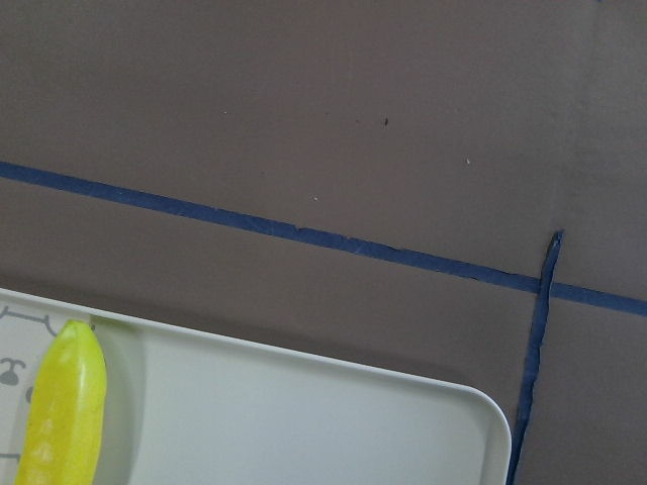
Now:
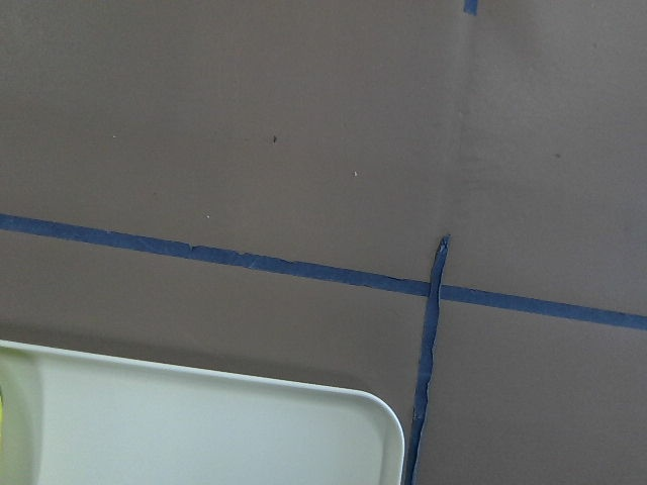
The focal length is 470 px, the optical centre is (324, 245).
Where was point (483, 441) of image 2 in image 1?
[589, 446]
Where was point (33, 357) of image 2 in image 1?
[137, 330]
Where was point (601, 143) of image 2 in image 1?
out of view
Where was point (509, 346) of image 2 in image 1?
[620, 349]
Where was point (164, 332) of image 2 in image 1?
[267, 314]
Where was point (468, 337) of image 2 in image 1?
[578, 338]
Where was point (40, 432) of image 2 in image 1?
[142, 407]
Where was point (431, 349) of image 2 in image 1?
[538, 348]
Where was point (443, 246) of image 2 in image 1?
[556, 241]
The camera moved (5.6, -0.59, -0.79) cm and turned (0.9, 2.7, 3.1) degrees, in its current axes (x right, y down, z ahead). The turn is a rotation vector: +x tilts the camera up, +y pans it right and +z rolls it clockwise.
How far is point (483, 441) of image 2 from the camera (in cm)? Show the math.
Match in image 1: (589, 446)
Lens distortion: small
Corrected for the turn = (589, 446) rotated by (-0.9, -2.7, -3.1) degrees = (573, 436)
Parallax in x = 573 − 483 = 90 px
Pixels from centre = 573 − 324 = 249 px
Depth = (focal length × move right − pixels from centre × move ahead) / parallax = (470 × 5.6 − 249 × (-0.79)) / 90 = (2632 − (-196.71)) / 90 = 2828.71 / 90 = 31.4 cm
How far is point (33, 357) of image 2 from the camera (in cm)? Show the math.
Match in image 1: (137, 330)
Lens distortion: small
Corrected for the turn = (137, 330) rotated by (-0.9, -2.7, -3.1) degrees = (115, 350)
Parallax in x = 115 − 33 = 82 px
Pixels from centre = 115 − 324 = -209 px
Depth = (focal length × move right − pixels from centre × move ahead) / parallax = (470 × 5.6 − (-209) × (-0.79)) / 82 = (2632 − 165.11) / 82 = 2466.89 / 82 = 30.1 cm
